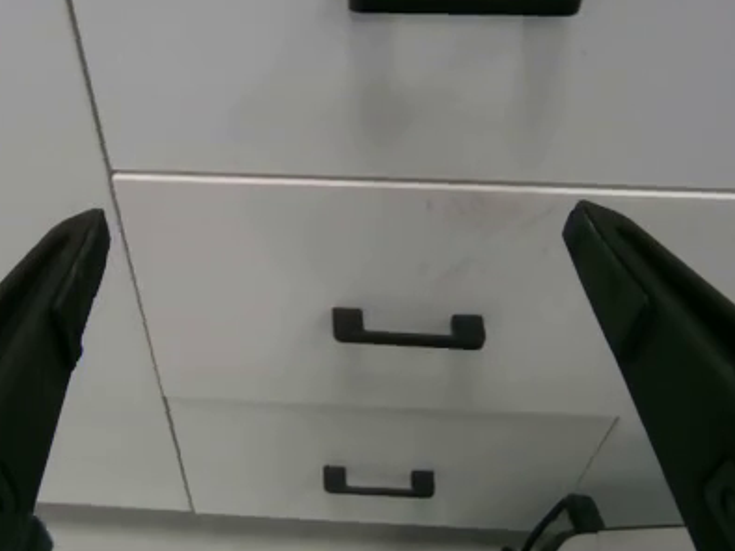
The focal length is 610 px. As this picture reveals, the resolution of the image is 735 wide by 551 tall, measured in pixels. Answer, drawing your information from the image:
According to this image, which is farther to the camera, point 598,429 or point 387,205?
point 598,429

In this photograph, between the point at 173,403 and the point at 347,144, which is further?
the point at 173,403

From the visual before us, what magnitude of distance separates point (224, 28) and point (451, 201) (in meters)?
0.156

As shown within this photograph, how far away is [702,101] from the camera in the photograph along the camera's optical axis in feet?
1.075

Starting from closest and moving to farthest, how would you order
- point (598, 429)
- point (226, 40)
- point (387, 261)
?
point (226, 40) < point (387, 261) < point (598, 429)

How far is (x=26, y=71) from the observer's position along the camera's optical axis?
0.274 meters

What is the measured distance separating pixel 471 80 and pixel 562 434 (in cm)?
34.2

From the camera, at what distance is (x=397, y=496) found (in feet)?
1.863

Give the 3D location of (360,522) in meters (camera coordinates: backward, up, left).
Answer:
(-0.672, -0.268, 0.010)

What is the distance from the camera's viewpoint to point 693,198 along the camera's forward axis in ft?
1.211

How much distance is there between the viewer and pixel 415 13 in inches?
10.38

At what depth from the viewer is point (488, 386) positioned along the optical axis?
0.474 meters

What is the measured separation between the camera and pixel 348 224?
0.356 metres

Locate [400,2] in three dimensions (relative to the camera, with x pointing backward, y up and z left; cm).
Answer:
(-25.8, 11.4, -1.3)

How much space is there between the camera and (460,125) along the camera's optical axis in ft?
1.052

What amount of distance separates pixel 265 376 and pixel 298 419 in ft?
0.206

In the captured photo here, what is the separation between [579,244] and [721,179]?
28.3 cm

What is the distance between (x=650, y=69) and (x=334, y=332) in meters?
0.231

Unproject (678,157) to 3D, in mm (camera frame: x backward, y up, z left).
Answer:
(-350, 64, -166)

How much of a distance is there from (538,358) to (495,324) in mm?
53

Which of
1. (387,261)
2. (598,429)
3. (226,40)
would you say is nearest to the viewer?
(226,40)

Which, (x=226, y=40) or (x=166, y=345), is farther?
(x=166, y=345)

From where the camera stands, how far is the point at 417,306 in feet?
1.337
